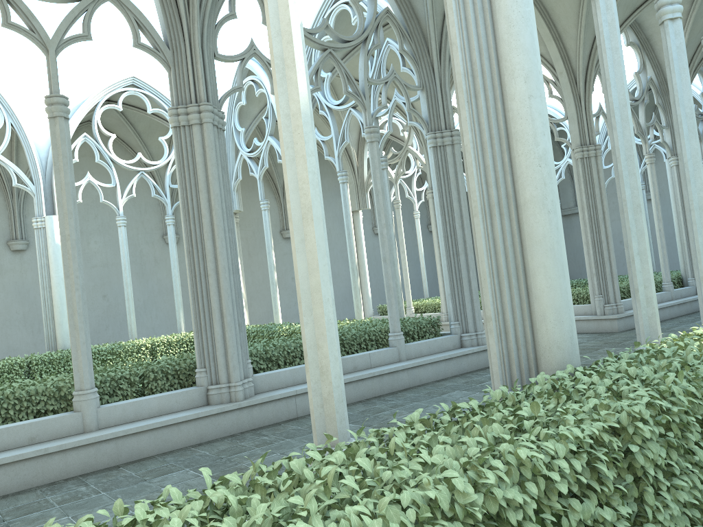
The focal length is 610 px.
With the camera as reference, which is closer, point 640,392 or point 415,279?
point 640,392

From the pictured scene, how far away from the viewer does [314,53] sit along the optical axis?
43.5 ft

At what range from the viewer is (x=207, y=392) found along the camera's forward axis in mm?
7432

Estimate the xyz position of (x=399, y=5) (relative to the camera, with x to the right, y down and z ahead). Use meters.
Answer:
(0.82, -4.37, 10.33)

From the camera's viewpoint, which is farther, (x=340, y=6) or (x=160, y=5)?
(x=340, y=6)

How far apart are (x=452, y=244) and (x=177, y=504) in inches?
340

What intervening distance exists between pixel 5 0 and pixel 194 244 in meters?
3.32

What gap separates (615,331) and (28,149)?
45.4 ft

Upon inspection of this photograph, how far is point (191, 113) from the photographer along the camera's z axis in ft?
24.9

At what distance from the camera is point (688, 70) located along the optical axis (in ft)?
19.5

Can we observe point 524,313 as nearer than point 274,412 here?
Yes

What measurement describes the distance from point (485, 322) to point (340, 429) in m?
1.69

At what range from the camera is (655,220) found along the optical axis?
602 inches

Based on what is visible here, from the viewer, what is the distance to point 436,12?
10276 millimetres

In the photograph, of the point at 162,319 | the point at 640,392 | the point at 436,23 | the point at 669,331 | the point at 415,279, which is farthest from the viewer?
the point at 415,279

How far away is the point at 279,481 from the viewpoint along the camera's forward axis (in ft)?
7.54

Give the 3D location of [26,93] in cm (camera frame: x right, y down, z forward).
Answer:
(-845, -442, 1583)

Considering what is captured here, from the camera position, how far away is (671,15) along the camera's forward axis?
19.5 ft

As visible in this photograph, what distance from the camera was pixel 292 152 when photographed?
305 cm

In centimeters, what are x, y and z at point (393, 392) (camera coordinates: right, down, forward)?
(61, 187, 878)

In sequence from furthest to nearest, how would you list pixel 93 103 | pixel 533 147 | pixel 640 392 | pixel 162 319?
1. pixel 162 319
2. pixel 93 103
3. pixel 533 147
4. pixel 640 392

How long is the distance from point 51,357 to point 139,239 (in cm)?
727

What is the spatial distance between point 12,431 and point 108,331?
13.6 meters
